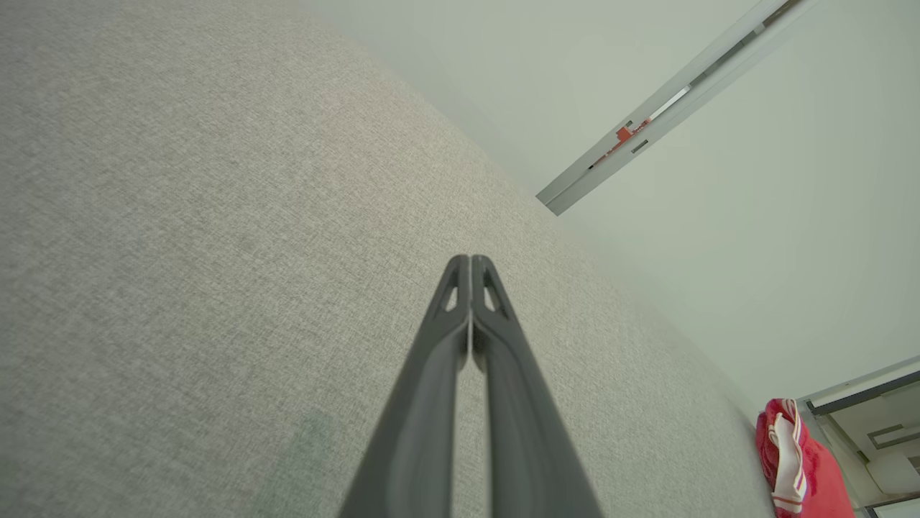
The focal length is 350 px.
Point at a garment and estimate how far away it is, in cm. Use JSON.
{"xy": [803, 475], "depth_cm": 38.7}
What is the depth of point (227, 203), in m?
0.18
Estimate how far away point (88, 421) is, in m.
0.11
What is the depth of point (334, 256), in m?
0.20
